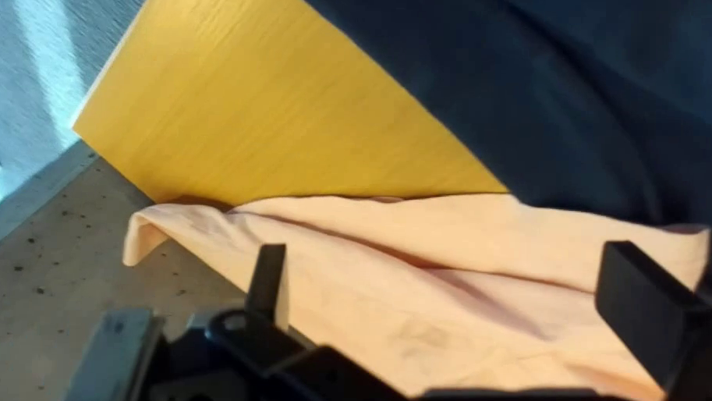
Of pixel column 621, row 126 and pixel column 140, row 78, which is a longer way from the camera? pixel column 140, row 78
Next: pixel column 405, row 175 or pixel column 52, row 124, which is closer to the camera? pixel column 405, row 175
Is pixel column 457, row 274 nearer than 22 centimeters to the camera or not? No.
